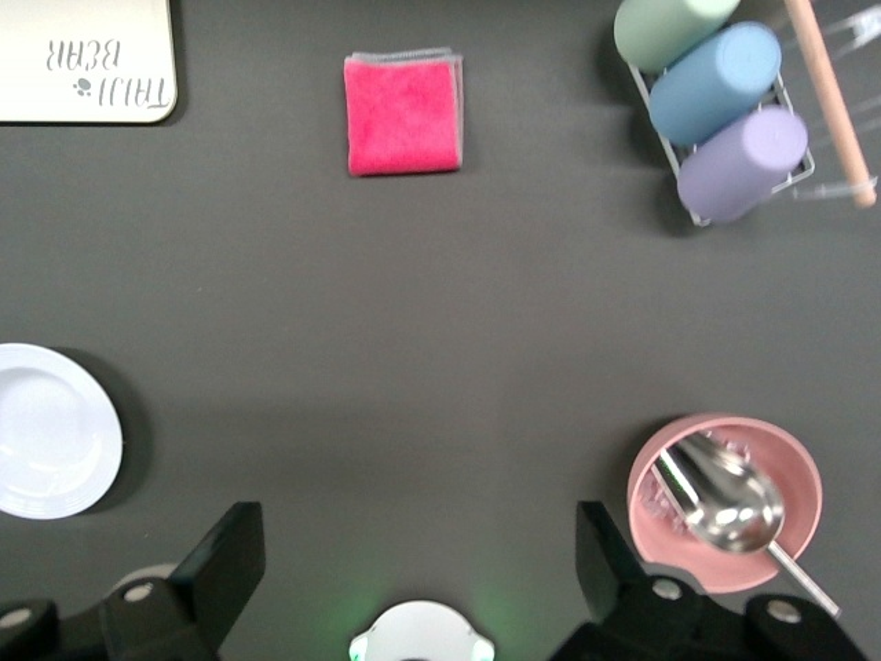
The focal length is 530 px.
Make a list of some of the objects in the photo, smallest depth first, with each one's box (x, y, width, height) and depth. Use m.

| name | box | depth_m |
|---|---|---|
| blue cup | [648, 22, 134, 124] | 0.412 |
| purple cup | [677, 106, 131, 116] | 0.436 |
| pink cloth | [344, 50, 119, 126] | 0.552 |
| pink bowl | [628, 413, 194, 181] | 0.567 |
| silver spoon | [654, 434, 187, 183] | 0.581 |
| white plate | [0, 343, 123, 176] | 0.654 |

